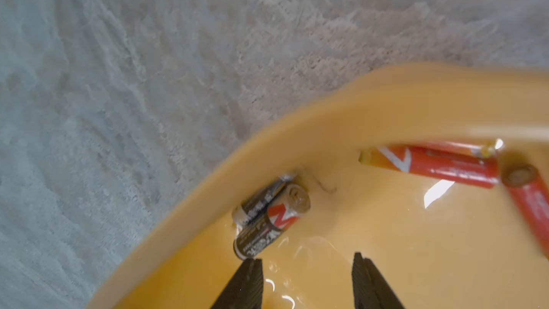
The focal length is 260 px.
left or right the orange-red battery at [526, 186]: right
